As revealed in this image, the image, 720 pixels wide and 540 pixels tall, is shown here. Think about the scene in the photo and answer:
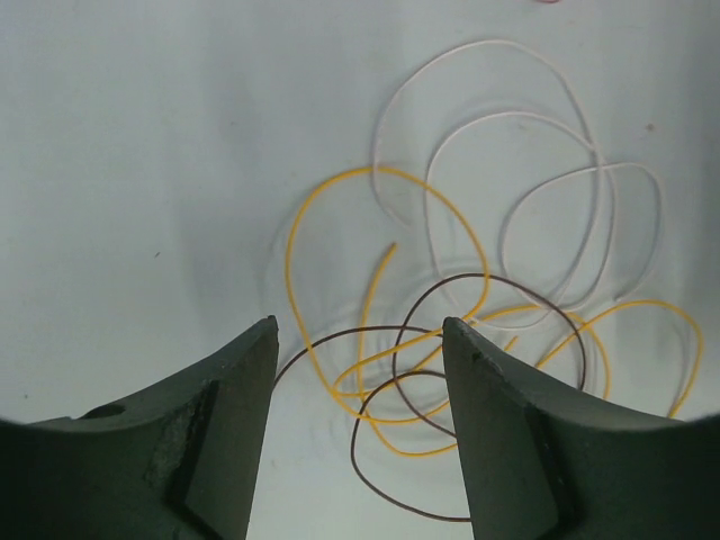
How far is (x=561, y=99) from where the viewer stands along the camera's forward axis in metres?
0.221

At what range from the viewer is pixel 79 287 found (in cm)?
21.3

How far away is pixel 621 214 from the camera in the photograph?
0.769ft

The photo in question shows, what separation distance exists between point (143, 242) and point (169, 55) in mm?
88

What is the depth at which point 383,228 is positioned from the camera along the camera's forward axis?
223mm

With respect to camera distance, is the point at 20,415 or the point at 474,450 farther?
the point at 20,415

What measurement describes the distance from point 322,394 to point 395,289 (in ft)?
0.223

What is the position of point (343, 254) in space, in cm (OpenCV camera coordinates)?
(-1.0, -1.0, 22.3)

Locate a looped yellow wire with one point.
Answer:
[368,170]

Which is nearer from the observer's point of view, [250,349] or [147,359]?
[250,349]

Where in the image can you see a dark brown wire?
(495, 278)

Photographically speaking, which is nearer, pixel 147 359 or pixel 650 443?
pixel 650 443

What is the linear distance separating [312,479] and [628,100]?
262mm

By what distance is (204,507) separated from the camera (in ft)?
0.269

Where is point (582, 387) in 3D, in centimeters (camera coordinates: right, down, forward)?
(12.4, 6.5, 24.7)

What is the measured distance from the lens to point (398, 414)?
0.787 feet

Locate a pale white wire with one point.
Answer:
(488, 117)

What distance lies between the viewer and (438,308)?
232mm

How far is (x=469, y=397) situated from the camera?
11.4cm

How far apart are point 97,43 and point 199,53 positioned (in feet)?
0.147
